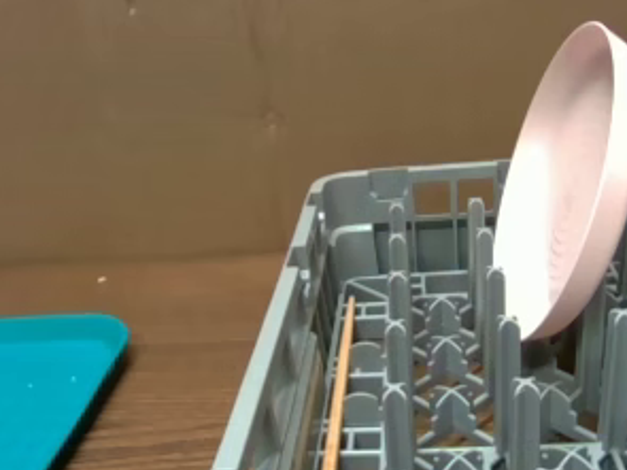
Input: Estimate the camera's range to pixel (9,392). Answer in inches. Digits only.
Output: 19
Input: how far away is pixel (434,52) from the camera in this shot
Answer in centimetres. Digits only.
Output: 56
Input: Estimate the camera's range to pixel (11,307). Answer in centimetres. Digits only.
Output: 62
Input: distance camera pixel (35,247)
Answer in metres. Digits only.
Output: 0.70
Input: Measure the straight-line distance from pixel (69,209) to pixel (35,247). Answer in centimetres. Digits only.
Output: 6
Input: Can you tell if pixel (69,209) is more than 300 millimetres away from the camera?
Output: yes
